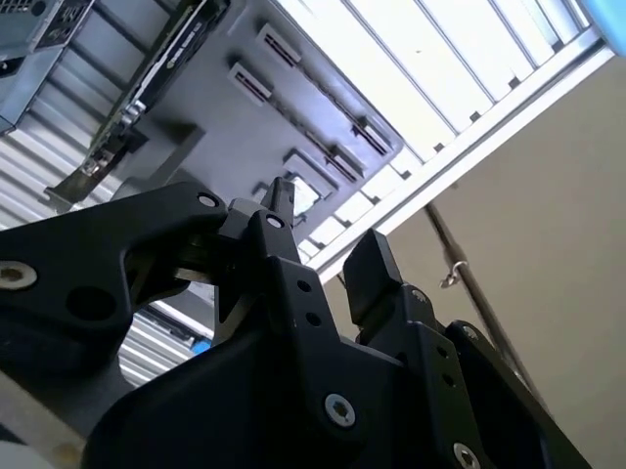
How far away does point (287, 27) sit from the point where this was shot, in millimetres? 303
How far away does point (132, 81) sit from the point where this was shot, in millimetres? 328
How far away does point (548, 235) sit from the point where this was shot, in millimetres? 1362
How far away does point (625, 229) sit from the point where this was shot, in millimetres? 1342
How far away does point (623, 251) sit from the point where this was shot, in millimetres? 1395
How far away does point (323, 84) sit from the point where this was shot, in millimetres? 324
